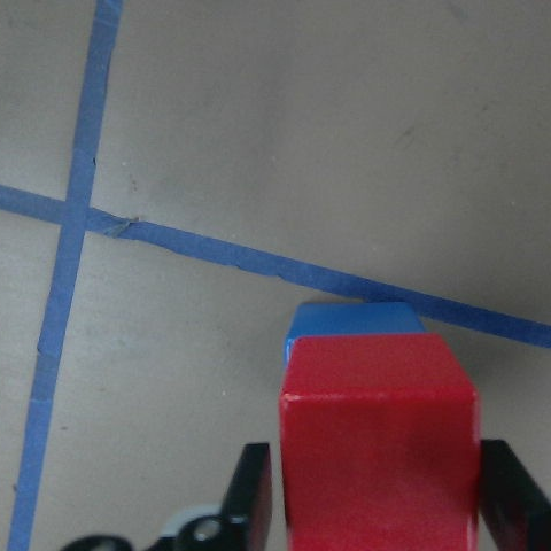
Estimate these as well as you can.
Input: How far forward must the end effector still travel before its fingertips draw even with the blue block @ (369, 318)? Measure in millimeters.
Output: Around 45 millimeters to go.
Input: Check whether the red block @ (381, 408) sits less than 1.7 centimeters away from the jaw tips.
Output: No.
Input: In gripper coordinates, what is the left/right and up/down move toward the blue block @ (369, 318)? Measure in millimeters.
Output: The gripper should go 1 millimeter to the right and 37 millimeters up.
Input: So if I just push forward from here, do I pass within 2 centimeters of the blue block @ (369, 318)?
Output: No.
